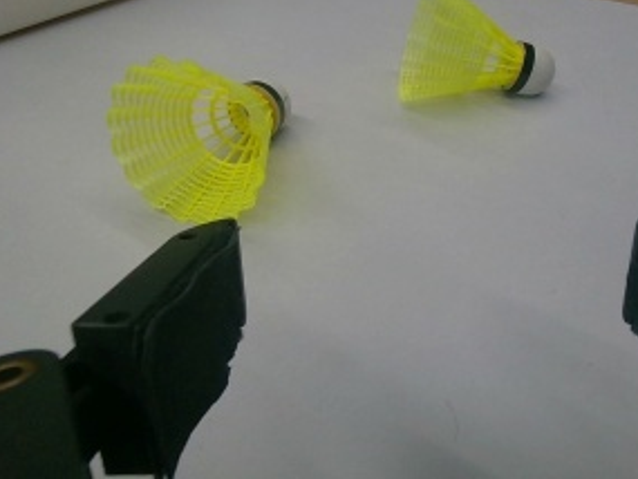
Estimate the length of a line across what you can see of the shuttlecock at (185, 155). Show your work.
Physical span: about 5.8 cm
Edges: (169, 212), (209, 72)
Apparent span = sqrt((209 - 169)^2 + (212 - 72)^2) = 146 px
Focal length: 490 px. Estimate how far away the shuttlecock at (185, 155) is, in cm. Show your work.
Depth = focal length * physical span / apparent span = 490 * 5.8 / 146 = 19.5 cm
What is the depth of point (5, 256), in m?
0.18
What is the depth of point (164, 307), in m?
0.07
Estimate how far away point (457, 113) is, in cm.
25.7
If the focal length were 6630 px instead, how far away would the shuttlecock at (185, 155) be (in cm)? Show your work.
Depth = focal length * physical span / apparent span = 6630 * 5.8 / 146 = 263.4 cm
